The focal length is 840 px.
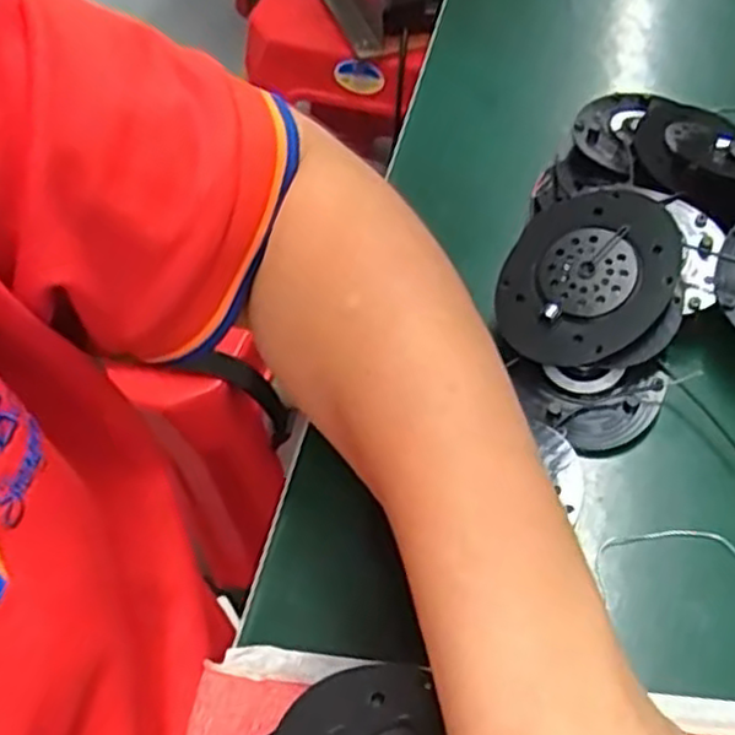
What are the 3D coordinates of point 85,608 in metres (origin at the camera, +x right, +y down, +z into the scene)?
(-0.084, 0.074, 0.259)

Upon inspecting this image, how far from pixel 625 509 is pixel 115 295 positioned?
0.648 feet

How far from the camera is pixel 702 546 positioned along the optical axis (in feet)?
1.00

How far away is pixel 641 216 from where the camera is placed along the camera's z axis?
0.36 m

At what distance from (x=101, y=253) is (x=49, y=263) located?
1.4 centimetres

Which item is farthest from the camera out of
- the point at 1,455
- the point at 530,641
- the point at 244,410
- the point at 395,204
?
the point at 244,410

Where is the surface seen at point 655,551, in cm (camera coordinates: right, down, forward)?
(11.1, 7.0, 30.4)

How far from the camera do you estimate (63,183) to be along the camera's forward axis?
0.24 meters

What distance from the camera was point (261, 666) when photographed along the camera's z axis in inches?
11.44

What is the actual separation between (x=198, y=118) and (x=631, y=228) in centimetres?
18.2

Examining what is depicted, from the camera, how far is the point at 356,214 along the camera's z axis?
11.09 inches

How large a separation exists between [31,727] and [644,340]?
0.843ft

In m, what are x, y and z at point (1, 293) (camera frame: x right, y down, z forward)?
(-0.096, -0.018, 0.241)

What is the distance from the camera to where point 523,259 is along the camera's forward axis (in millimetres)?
362

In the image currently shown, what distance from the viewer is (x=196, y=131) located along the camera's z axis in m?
0.27

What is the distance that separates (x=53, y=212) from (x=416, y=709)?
173 mm

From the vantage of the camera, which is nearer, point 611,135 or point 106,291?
point 106,291

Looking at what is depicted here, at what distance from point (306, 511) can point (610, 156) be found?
233 mm

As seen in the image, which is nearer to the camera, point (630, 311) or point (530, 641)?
point (530, 641)

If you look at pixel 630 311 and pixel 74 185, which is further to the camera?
pixel 630 311

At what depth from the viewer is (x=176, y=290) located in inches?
10.65

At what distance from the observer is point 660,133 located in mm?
420

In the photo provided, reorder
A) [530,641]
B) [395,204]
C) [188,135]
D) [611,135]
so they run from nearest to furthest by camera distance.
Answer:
[530,641]
[188,135]
[395,204]
[611,135]
